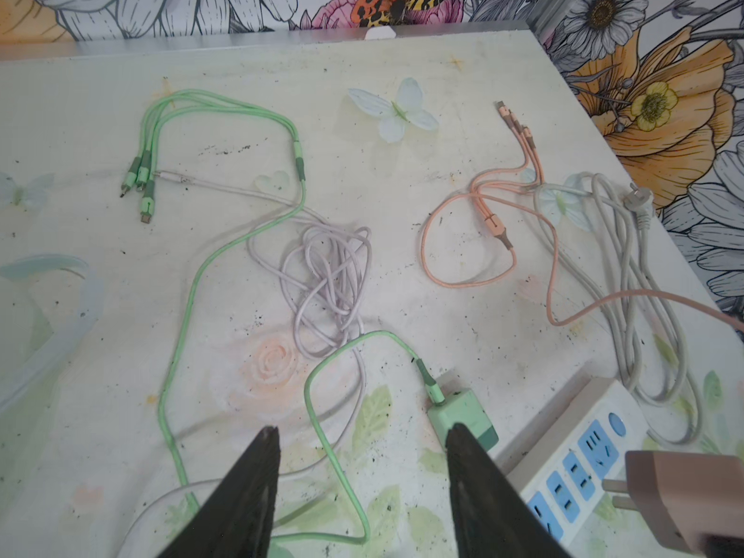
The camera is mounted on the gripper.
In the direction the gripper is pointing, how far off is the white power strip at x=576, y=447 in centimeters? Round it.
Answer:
12 centimetres.
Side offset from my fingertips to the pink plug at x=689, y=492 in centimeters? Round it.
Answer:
Right by 15 centimetres.
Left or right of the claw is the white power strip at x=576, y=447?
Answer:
Right.
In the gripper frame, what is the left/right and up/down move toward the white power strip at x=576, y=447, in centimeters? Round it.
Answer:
Right by 19 centimetres / down by 17 centimetres.
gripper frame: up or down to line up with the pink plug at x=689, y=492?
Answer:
Down.
